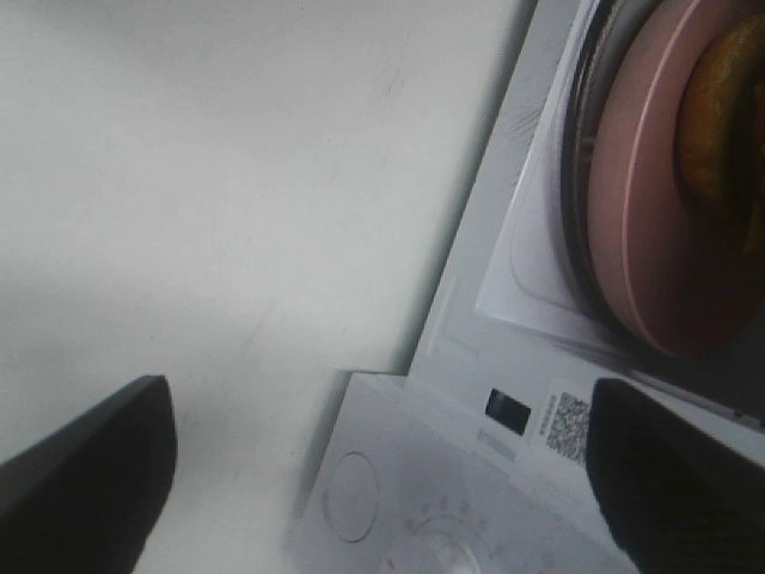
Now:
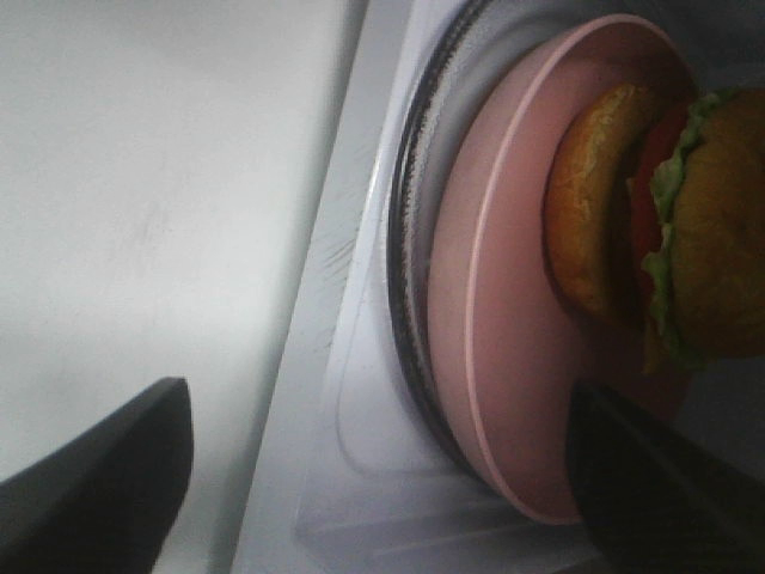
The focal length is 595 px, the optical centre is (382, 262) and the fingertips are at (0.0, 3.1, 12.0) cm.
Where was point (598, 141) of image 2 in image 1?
[733, 57]
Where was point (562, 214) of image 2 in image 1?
[696, 113]
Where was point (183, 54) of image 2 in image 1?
out of view
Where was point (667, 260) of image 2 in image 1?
out of view
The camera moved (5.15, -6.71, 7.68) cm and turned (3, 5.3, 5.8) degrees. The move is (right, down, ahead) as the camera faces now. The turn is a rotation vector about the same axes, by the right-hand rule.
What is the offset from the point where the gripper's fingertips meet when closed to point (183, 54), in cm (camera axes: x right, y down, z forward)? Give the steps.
In image 1: out of view, so can't triangulate
Depth by eye ~ 19.7 cm
Right of the camera = (x - centre x) * depth / focal length = (183 - 382) * 19.7 / 595 = -6.6 cm
Down from the camera = (y - centre y) * depth / focal length = (54 - 262) * 19.7 / 595 = -6.9 cm
From the fingertips = (right, down, depth) - fingertips = (-6.6, -6.9, 19.7) - (0.0, 3.1, 12.0) = (-6.6, -10.0, 7.7) cm
Between the fingers? no
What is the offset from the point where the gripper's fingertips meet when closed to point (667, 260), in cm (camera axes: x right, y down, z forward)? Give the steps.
In image 1: out of view, so can't triangulate
Depth by eye ~ 23.4 cm
Right of the camera = (x - centre x) * depth / focal length = (667 - 382) * 23.4 / 595 = 11.2 cm
Down from the camera = (y - centre y) * depth / focal length = (260 - 262) * 23.4 / 595 = -0.1 cm
From the fingertips = (right, down, depth) - fingertips = (11.2, -0.1, 23.4) - (0.0, 3.1, 12.0) = (11.2, -3.2, 11.4) cm
Between the fingers? no
